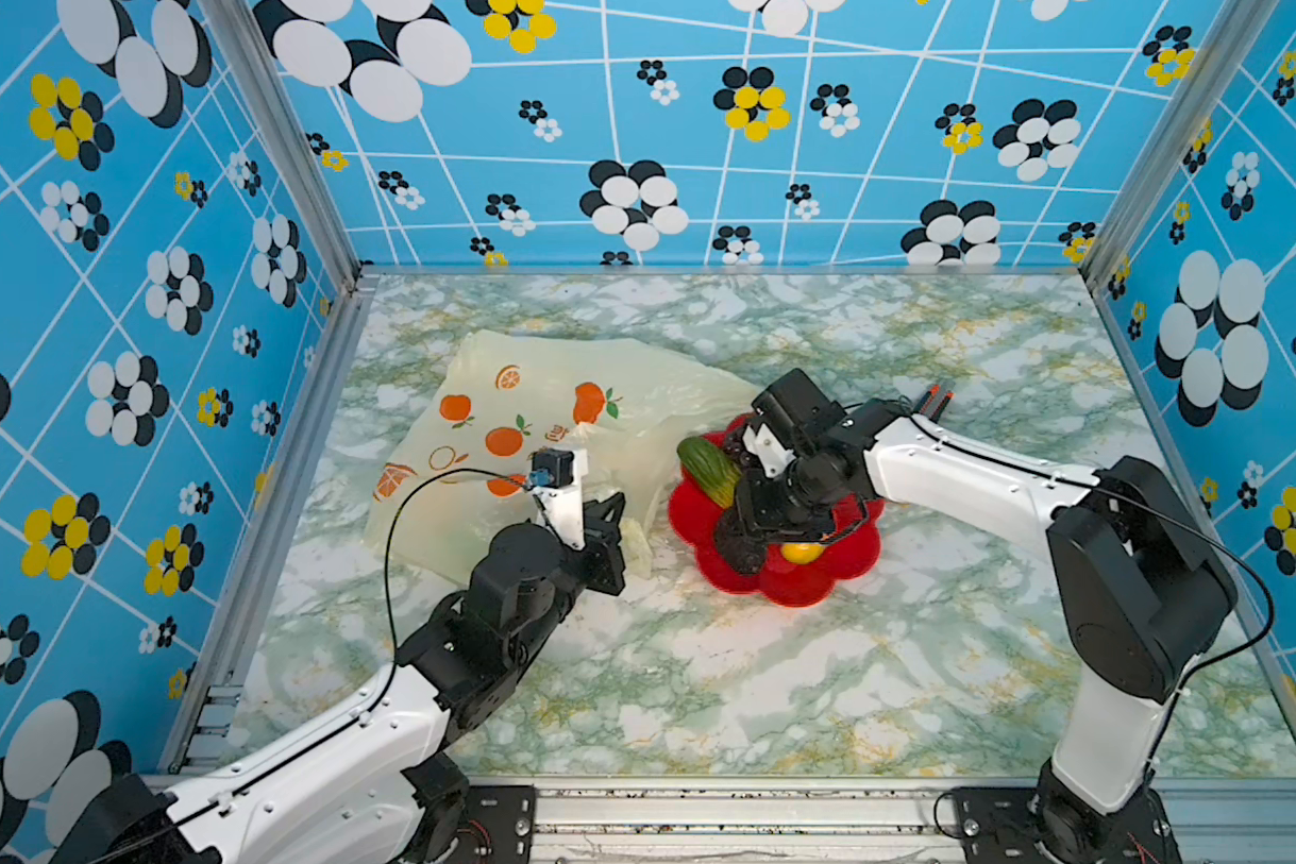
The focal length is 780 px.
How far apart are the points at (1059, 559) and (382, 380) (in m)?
0.896
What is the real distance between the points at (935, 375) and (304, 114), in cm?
93.4
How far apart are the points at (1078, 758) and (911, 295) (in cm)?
70.4
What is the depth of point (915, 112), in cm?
105.5
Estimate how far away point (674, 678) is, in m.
0.846
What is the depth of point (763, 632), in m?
0.880
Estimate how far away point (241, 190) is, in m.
0.992
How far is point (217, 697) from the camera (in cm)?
86.0
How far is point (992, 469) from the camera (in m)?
0.568
